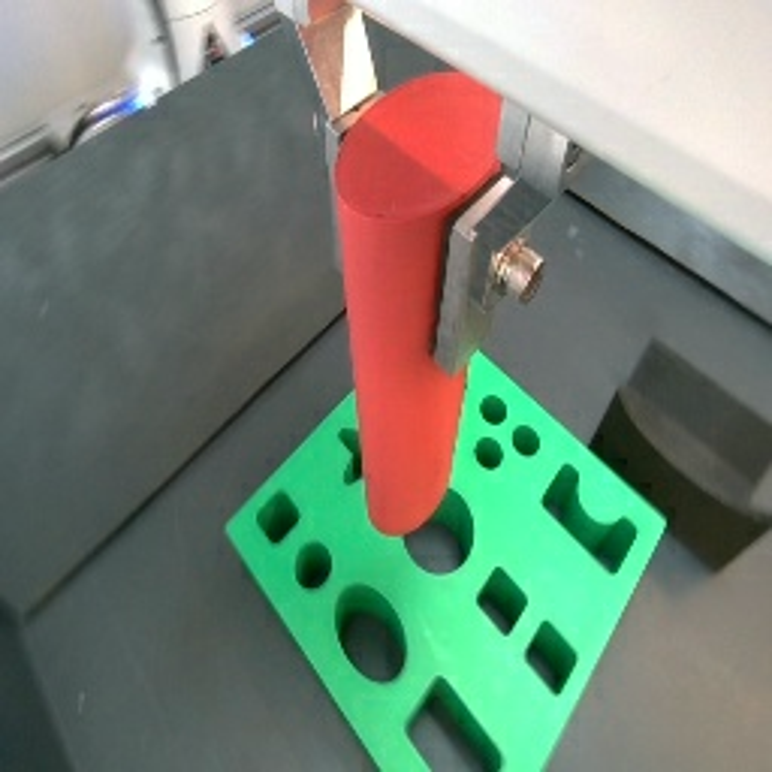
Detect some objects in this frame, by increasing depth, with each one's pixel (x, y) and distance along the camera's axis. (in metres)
- green board with holes: [471, 640]; 0.308 m
- dark gray block: [689, 447]; 0.415 m

